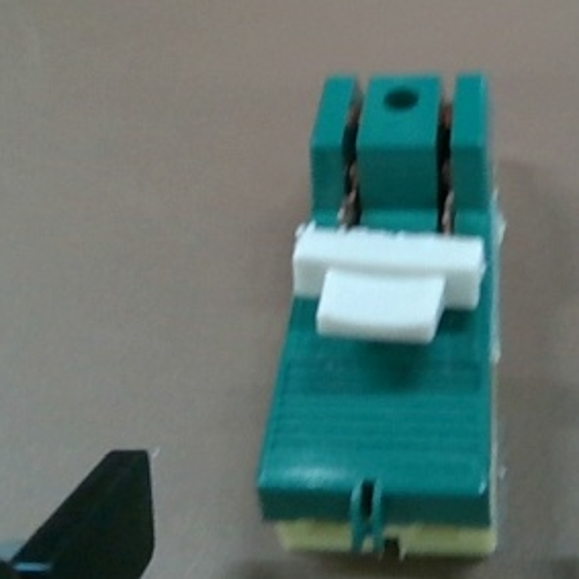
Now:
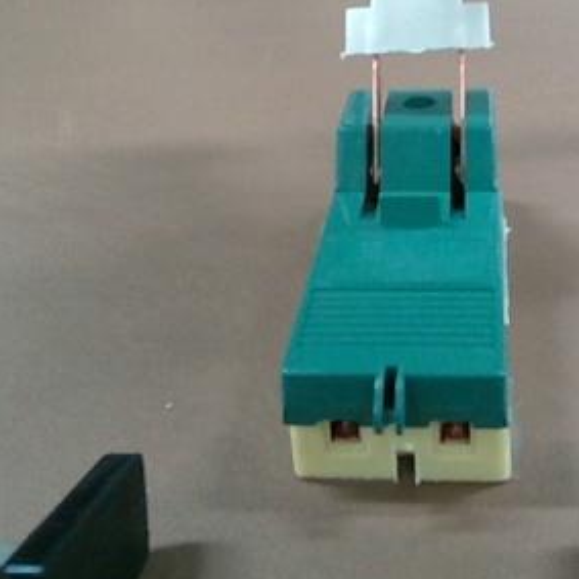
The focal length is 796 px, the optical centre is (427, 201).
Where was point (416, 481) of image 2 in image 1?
[400, 558]
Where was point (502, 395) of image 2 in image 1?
[484, 504]
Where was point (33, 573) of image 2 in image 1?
on the gripper
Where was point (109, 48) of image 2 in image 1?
out of view
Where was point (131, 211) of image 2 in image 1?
[108, 177]
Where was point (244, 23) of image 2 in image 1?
out of view
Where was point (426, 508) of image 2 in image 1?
out of view
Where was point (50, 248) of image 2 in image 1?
[26, 232]
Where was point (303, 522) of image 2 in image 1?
out of view
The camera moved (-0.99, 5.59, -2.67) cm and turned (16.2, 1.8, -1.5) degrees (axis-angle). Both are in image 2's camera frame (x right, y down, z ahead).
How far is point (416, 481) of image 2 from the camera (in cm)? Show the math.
In image 1: (400, 558)
Lens distortion: small
Corrected for the turn = (400, 558) rotated by (-16.2, -1.8, 1.5) degrees = (352, 877)
Shift in y = 877 − 481 = 396 px
Pixels from centre = 877 − 201 = 676 px
Depth = (focal length × move down − pixels from centre × move ahead) / shift = (796 × 5.59 − 676 × (-2.67)) / 396 = (4449.64 − (-1804.92)) / 396 = 6254.56 / 396 = 15.8 cm
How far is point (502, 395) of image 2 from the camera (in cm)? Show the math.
In image 1: (484, 504)
Lens distortion: small
Corrected for the turn = (484, 504) rotated by (-16.2, -1.8, 1.5) degrees = (454, 802)
Shift in y = 802 − 395 = 407 px
Pixels from centre = 802 − 201 = 601 px
Depth = (focal length × move down − pixels from centre × move ahead) / shift = (796 × 5.59 − 601 × (-2.67)) / 407 = (4449.64 − (-1604.67)) / 407 = 6054.31 / 407 = 14.9 cm
